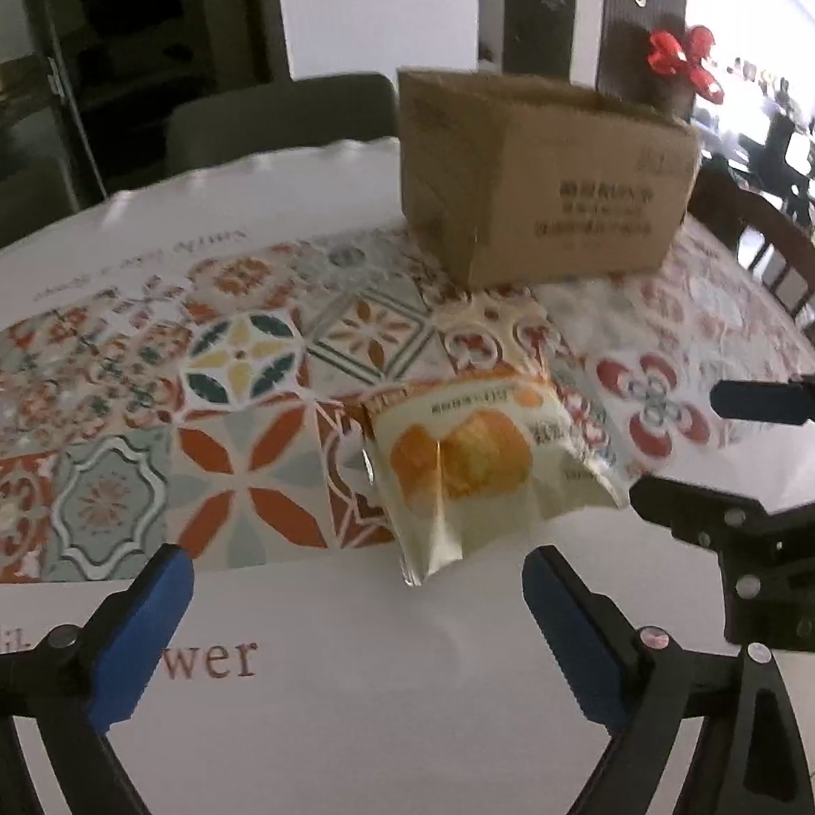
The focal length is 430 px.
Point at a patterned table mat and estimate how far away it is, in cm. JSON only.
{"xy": [237, 390], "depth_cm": 26.5}
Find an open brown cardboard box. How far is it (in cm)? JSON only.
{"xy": [543, 181], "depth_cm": 22.8}
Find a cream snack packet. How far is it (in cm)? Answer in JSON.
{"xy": [474, 466], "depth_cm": 17.3}
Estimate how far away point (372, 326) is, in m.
0.290
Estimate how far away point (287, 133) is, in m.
0.528
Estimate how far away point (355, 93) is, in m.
0.510
